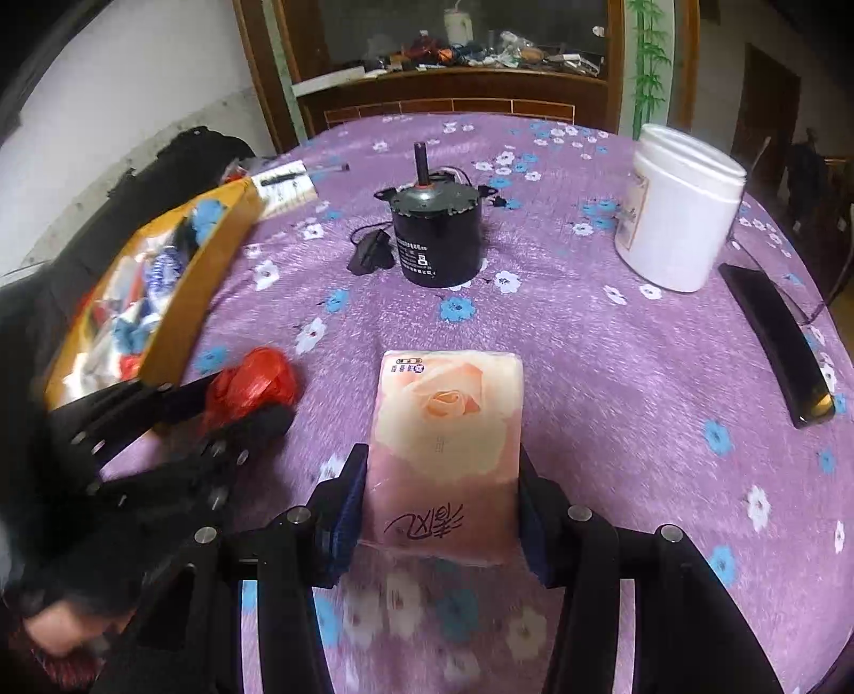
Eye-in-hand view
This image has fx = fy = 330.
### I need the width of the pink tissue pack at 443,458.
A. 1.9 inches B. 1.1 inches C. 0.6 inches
A.

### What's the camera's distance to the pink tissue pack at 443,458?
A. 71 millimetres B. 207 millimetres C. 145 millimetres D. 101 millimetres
D.

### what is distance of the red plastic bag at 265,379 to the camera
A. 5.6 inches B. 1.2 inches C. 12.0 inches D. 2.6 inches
A.

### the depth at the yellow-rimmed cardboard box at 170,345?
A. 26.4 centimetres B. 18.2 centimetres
B.

